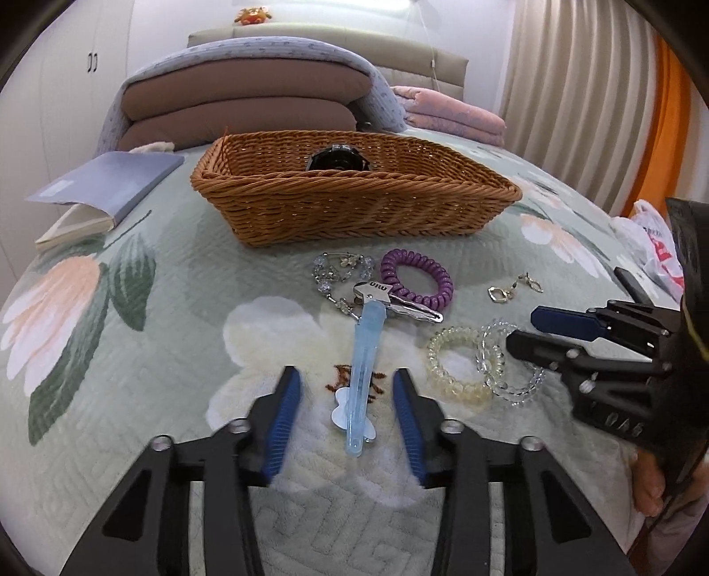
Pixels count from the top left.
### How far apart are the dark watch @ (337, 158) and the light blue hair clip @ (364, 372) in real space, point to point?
Straight line: 186 mm.

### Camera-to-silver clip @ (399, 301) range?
The depth is 164 mm.

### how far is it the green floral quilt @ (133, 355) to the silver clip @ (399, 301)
My estimate is 163 mm.

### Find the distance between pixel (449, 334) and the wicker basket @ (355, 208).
They're about 109 mm apart.

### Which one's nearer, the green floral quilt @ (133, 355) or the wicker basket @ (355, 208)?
It looks like the green floral quilt is nearer.

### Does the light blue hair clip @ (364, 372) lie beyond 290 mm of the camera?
No.

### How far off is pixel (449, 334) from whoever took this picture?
It's roughly 158 mm from the lens.

